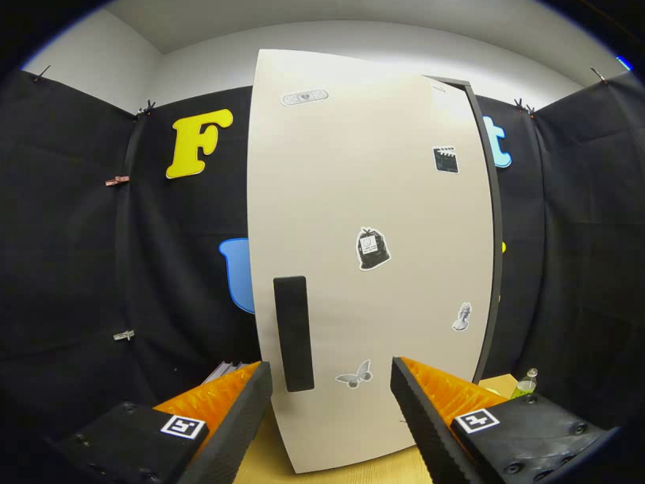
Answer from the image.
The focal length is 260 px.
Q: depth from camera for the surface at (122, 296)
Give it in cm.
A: I'd estimate 80.5 cm.
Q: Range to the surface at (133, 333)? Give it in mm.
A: 799 mm from the camera.
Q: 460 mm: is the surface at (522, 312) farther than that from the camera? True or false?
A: True
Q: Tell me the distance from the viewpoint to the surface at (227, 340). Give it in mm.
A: It's about 841 mm away.
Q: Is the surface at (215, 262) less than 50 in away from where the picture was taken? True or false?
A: True
